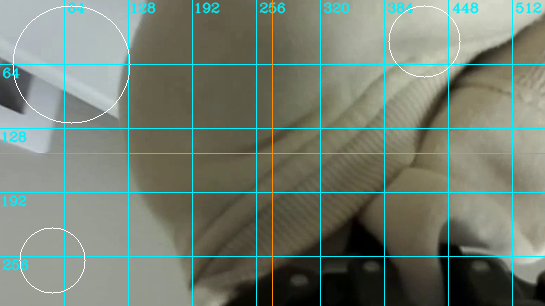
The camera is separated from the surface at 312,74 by 5.1 in.
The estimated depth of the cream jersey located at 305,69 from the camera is 5.1 in.
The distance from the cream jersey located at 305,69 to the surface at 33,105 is 24.4 in.
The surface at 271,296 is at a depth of 4.4 in.
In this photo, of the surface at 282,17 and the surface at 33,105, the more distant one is the surface at 33,105.
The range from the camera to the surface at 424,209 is 5.3 in.
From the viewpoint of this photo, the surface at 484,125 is 5.5 in away.
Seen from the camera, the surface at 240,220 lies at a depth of 5.7 in.
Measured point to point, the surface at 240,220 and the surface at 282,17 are 2.2 in apart.
